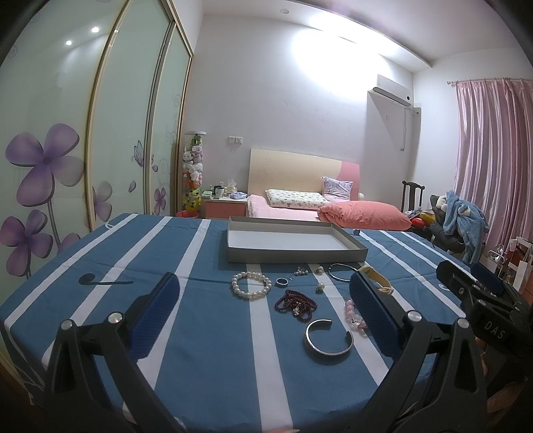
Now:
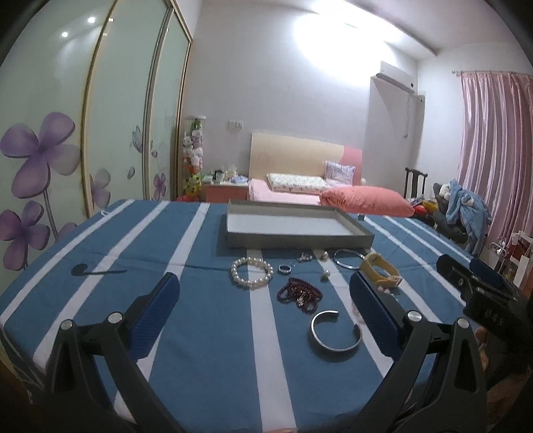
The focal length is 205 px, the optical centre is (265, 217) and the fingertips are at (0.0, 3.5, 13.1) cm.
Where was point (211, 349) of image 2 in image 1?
[214, 353]
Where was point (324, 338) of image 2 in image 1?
[319, 344]
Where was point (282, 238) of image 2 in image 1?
[280, 253]
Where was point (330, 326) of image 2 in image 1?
[323, 333]
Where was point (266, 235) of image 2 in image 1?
[264, 251]
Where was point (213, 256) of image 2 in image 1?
[214, 270]
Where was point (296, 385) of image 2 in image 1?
[293, 386]
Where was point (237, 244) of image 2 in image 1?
[237, 259]
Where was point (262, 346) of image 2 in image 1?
[261, 351]
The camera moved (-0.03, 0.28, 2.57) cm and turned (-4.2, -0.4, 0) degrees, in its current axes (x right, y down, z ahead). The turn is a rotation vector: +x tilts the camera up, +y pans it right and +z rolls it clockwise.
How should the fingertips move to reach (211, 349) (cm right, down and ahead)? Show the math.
Match in image 1: (214, 353)
Lens distortion: too large to triangulate
Depth by eye ≈ 17.5 cm
Right of the camera ≈ -5.6 cm
Down from the camera ≈ 13.7 cm
Offset = (right, down, depth) - fingertips = (-5.6, 13.7, 17.5) - (0.0, 3.5, 13.1) = (-5.6, 10.2, 4.4) cm
Would closing now pinch that exact spot? no
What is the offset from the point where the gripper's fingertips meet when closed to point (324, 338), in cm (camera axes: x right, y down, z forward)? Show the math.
Match in image 1: (319, 344)
Lens distortion: too large to triangulate
Depth by eye ≈ 20.2 cm
Right of the camera ≈ 6.9 cm
Down from the camera ≈ 14.1 cm
Offset = (right, down, depth) - fingertips = (6.9, 14.1, 20.2) - (0.0, 3.5, 13.1) = (6.9, 10.6, 7.1) cm
Would closing now pinch that exact spot? no
